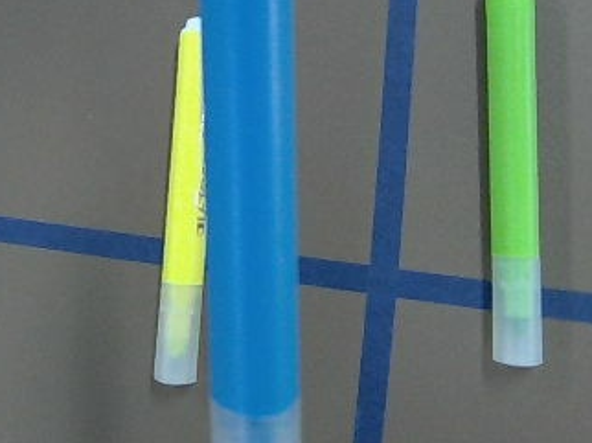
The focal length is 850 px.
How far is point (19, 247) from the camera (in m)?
0.33
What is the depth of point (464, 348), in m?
0.29
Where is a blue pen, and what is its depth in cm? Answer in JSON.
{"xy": [249, 146], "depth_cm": 12.6}
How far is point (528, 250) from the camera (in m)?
0.28
